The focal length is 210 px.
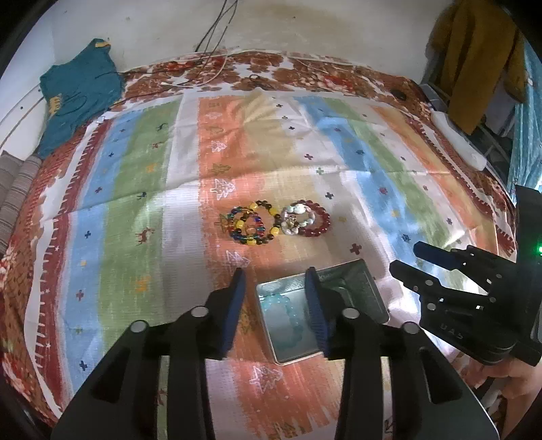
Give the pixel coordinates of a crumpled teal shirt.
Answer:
[78,91]

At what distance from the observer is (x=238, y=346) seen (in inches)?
8.75

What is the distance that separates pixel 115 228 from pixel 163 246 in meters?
0.11

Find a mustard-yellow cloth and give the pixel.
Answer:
(474,57)

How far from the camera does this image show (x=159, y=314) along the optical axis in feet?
0.73

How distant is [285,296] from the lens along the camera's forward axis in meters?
0.26

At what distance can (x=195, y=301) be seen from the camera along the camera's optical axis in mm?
242

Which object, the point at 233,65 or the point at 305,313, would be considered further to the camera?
the point at 233,65

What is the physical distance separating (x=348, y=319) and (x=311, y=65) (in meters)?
1.02

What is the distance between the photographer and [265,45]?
0.70 meters

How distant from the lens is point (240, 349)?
220 millimetres

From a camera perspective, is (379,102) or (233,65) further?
(379,102)

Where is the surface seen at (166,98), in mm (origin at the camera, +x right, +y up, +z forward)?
(-352, 407, 524)

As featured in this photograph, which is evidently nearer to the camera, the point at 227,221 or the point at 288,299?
the point at 288,299

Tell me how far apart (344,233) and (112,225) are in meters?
0.40

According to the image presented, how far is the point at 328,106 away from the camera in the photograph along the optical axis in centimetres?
60.5

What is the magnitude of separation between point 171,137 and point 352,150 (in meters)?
0.44

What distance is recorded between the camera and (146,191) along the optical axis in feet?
1.07

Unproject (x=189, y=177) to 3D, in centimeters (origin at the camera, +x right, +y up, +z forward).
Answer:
(-15.9, 8.6, 36.0)
